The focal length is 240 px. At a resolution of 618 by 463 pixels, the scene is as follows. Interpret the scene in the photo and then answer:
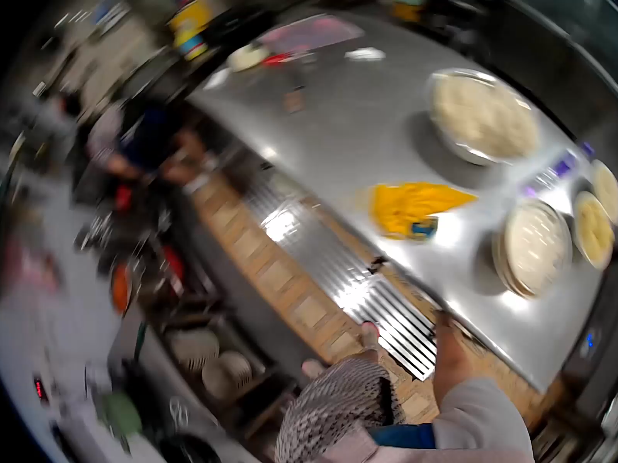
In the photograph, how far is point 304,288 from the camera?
1.414 metres

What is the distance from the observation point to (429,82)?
1.543ft

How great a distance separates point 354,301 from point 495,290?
923 mm

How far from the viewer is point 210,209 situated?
1.603 metres

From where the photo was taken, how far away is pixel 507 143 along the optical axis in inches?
15.96

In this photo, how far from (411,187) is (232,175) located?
1.451 m

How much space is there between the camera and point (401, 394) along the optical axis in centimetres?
111.7

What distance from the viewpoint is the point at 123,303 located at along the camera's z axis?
2.818 ft

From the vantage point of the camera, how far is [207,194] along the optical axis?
1.628 meters

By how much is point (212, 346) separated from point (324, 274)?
2.574ft

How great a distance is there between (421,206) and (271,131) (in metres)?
0.550

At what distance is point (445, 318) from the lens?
20.61 inches

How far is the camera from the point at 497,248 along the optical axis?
388mm

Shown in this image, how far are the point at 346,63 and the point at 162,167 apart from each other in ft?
4.805

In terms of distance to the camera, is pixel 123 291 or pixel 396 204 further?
pixel 123 291

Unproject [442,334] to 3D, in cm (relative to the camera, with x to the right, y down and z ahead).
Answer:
(34.1, 27.4, 50.7)

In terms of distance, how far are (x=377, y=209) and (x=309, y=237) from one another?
0.899 meters

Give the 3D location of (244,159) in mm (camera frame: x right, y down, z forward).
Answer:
(-502, -549, 1732)

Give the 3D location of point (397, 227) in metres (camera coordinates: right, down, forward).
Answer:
(0.206, -0.010, 0.532)
